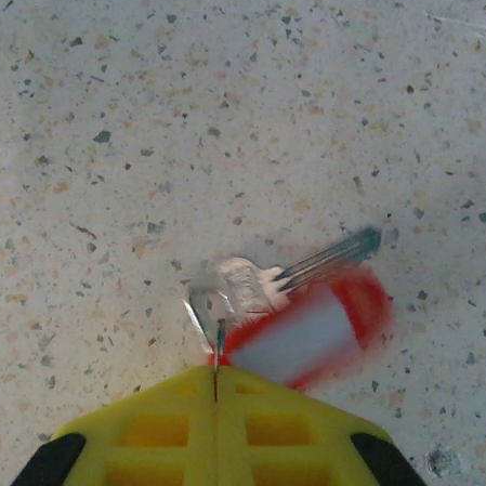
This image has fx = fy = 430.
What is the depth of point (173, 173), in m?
0.109
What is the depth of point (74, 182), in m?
0.106
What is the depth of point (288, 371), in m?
0.103
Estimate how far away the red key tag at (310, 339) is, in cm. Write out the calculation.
Actual span ≈ 1.9 cm
Edges: (290, 304), (329, 373)
Span in the image = √((329 − 290)² + (373 − 304)²) = 79 px
Depth = focal length × actual span ÷ span in the image = 430 × 1.9 ÷ 79 = 10.3 cm
